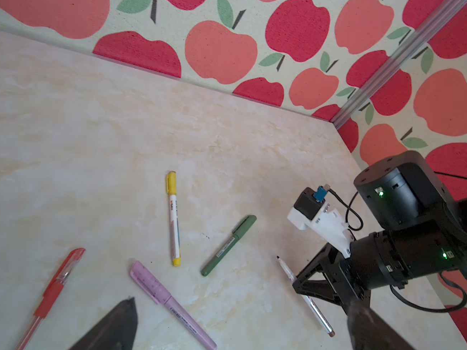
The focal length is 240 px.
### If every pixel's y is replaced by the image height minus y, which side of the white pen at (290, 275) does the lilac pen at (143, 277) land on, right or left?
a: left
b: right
a

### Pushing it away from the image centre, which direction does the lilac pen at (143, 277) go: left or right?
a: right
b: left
b

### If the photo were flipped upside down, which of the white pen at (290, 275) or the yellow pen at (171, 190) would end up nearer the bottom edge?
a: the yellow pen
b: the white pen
a

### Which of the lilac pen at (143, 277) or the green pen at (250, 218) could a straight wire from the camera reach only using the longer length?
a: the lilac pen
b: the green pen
b

